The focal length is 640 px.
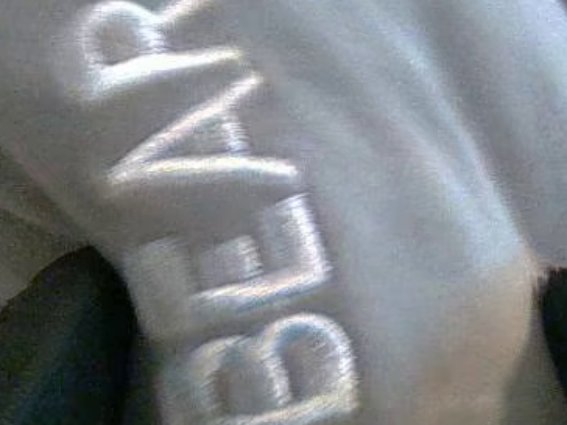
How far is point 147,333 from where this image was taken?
82mm

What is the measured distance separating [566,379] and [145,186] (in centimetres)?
6.5

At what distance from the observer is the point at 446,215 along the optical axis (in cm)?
9.2

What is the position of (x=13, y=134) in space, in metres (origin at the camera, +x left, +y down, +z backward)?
(0.035, -0.010, -0.083)

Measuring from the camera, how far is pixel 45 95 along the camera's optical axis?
0.081 metres

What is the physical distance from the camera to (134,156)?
8.0cm

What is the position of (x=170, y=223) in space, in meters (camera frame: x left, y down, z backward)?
(0.014, 0.001, -0.080)

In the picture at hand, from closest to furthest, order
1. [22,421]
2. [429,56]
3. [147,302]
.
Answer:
[22,421], [147,302], [429,56]

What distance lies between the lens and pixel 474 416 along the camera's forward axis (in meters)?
0.086

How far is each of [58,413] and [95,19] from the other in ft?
0.159

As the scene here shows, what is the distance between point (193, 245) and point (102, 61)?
2.6 centimetres

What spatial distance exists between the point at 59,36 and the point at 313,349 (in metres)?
0.051

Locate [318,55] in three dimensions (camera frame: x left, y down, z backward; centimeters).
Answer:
(-0.5, -2.2, -9.0)

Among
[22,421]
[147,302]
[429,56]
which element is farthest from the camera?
[429,56]

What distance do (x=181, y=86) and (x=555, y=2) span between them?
7.4cm

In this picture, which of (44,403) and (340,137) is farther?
(340,137)

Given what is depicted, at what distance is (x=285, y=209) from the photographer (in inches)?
3.19

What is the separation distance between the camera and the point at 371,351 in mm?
81

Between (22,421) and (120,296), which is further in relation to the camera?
(120,296)

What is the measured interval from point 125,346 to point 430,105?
0.058 m

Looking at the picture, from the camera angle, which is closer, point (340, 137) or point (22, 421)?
point (22, 421)

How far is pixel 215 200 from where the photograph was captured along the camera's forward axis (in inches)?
3.14

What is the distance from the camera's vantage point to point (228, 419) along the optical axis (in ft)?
0.254
